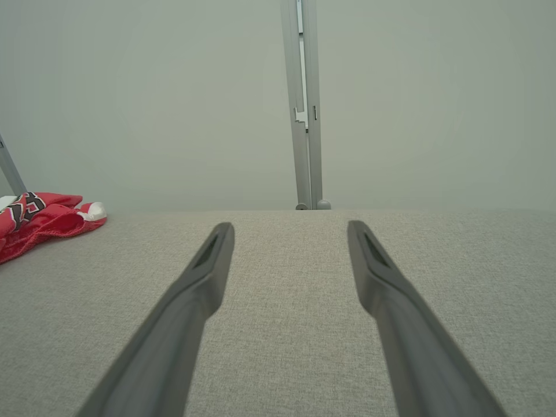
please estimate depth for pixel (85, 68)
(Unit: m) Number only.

0.695

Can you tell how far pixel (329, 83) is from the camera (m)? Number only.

0.607

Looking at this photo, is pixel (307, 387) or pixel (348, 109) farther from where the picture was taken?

pixel (348, 109)

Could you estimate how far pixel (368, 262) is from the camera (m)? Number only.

0.089

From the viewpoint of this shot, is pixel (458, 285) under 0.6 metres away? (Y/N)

Y.

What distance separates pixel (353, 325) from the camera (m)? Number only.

0.257

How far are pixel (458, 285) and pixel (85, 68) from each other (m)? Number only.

0.889

